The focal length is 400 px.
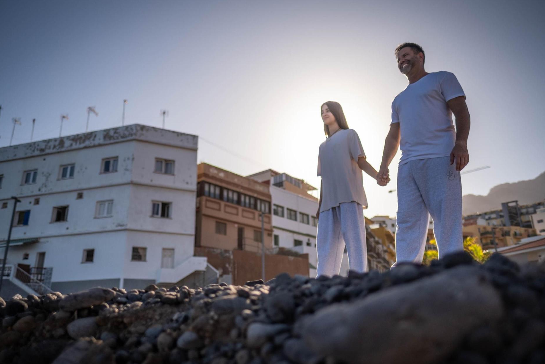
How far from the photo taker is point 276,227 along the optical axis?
39.0 metres

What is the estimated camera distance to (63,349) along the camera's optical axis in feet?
8.24

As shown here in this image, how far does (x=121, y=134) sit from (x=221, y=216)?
974cm

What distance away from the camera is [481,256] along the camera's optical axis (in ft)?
81.3

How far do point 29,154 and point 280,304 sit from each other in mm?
33671

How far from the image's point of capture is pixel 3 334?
2890mm

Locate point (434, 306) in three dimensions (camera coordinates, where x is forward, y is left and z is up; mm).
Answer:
(1314, -540, -414)

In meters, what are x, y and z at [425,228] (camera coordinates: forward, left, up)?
(3.59, -1.39, -0.42)

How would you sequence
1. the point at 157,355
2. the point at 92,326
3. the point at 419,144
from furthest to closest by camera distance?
the point at 419,144 > the point at 92,326 > the point at 157,355

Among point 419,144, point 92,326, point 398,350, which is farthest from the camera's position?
point 419,144

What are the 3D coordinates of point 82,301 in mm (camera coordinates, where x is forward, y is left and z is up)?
(2936, 1404, -877)

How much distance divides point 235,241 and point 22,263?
15.0m

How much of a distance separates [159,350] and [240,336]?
0.55 metres

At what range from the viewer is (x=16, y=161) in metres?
30.4

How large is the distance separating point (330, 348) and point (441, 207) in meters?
2.49

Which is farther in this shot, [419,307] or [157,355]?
[157,355]

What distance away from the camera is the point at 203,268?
2695cm

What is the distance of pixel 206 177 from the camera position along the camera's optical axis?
3166 centimetres

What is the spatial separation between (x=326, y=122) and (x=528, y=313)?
161 inches

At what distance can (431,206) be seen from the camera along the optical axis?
3.53 metres

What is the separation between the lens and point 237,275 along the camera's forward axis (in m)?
29.2

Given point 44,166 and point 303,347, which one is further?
point 44,166

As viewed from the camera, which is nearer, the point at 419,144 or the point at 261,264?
the point at 419,144
